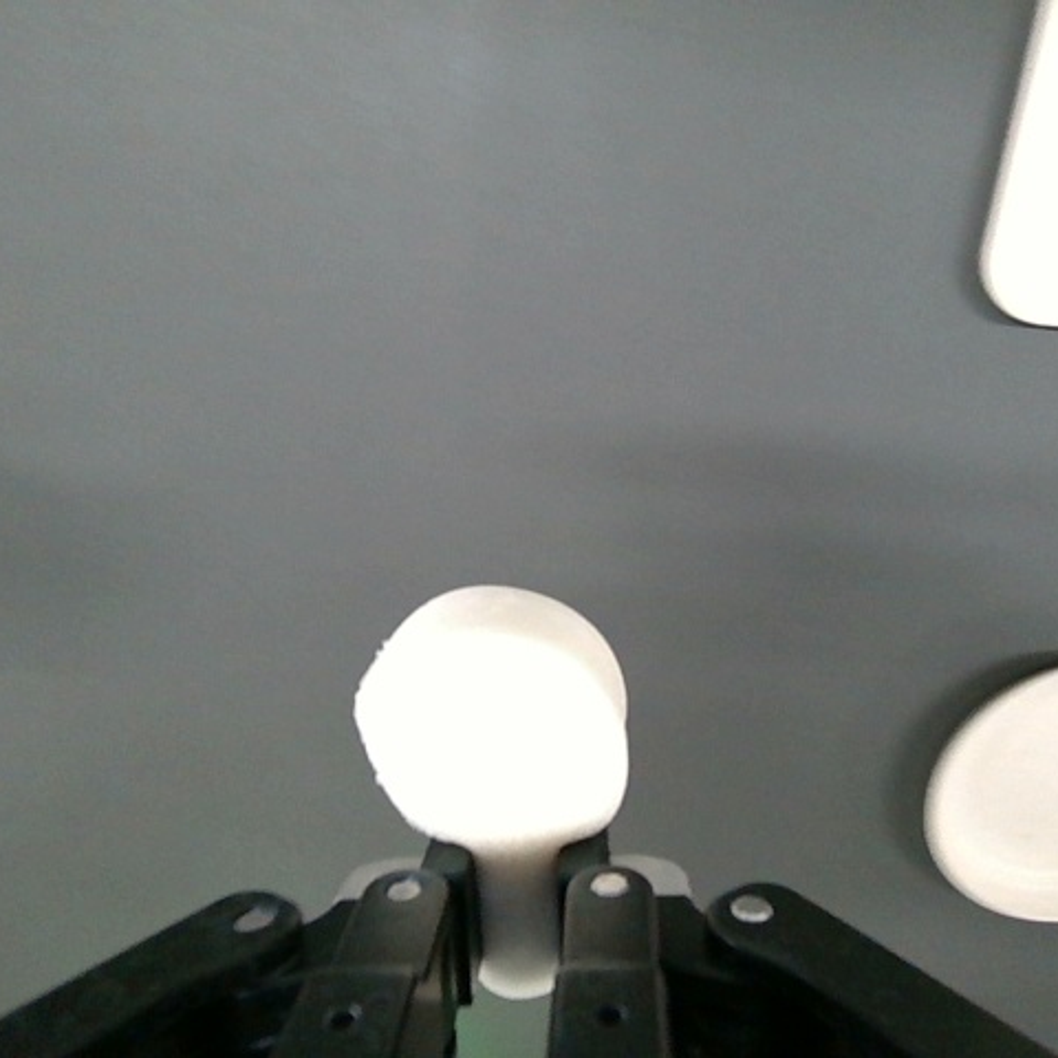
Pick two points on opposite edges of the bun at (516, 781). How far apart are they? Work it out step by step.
Actual size ≈ 3.7 cm
Edge pixels: (419, 831), (627, 725)
Apparent size = sqrt((627 - 419)^2 + (831 - 725)^2) = 233 px
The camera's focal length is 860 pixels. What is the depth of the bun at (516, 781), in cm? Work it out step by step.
Depth = focal length * actual size / apparent size = 860 * 3.7 / 233 = 13.7 cm
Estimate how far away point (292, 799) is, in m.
0.569
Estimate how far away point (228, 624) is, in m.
0.524
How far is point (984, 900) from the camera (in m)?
0.560
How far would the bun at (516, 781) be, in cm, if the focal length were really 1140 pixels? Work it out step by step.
Depth = focal length * actual size / apparent size = 1140 * 3.7 / 233 = 18.1 cm
